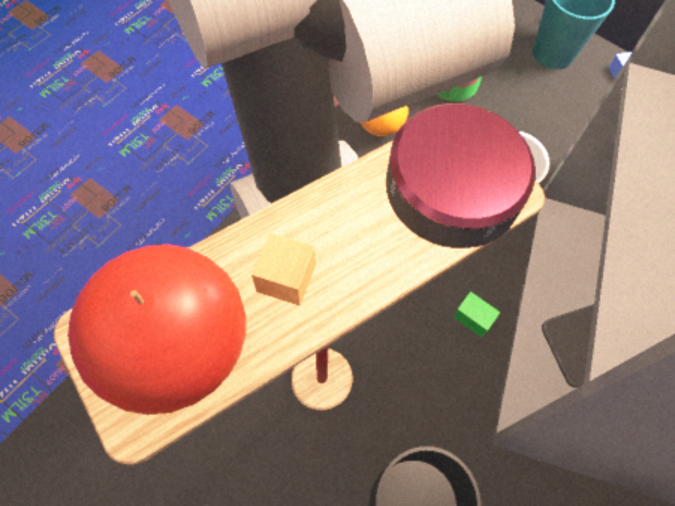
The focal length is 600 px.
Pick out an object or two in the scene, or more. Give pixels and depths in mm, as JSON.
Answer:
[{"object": "can", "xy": [458, 175], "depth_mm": 329}, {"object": "block", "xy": [476, 315], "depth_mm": 640}]

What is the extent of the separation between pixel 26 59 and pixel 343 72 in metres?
1.679

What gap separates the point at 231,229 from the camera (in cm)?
35.1

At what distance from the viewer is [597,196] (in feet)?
2.246

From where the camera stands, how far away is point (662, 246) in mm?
430

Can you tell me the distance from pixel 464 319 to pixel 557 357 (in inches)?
4.15

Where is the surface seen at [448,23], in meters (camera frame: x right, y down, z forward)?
(0.072, -0.149, 0.378)

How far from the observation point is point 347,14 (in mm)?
365

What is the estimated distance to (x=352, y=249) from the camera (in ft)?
1.140

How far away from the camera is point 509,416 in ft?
2.007

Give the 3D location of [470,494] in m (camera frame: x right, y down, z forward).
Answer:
(0.117, 0.210, 0.523)

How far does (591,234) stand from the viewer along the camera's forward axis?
70.1cm

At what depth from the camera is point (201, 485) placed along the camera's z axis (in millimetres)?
592

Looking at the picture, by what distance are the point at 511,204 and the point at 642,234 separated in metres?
0.175
